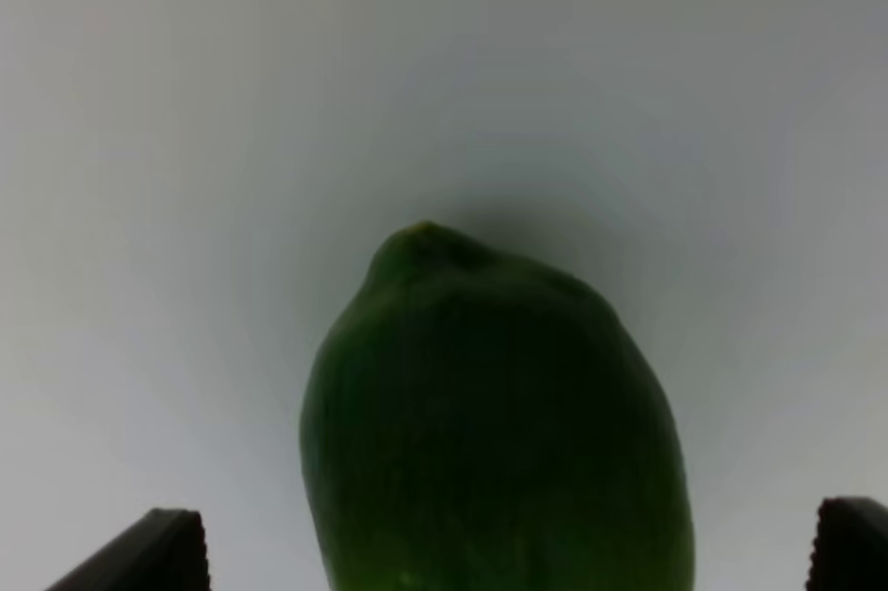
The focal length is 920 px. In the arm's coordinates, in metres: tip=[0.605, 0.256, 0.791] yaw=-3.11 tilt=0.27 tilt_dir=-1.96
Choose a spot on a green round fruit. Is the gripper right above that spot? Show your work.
Green round fruit: at (499, 457)
Spot straight below the gripper: (508, 533)
Offset right in the image ≈ -0.003 m
Offset up in the image ≈ 0.014 m
Image right, in the arm's axes = (cos(yaw), sin(yaw)) = (cos(-3.11), sin(-3.11)) = (-1.000, -0.032)
Image up, in the arm's axes = (-sin(yaw), cos(yaw)) = (0.032, -1.000)
Move = offset right × image right + offset up × image up = -0.003 × (-1.000, -0.032) + 0.014 × (0.032, -1.000) = (0.003, -0.014) m
New position = tip + move = (0.605, 0.256) + (0.003, -0.014) = (0.608, 0.242) m
Length of the move = √(0.003² + (-0.014)²) = 0.014 m
Lined up (within 0.02 m)? 0.014 < 0.02, so yes
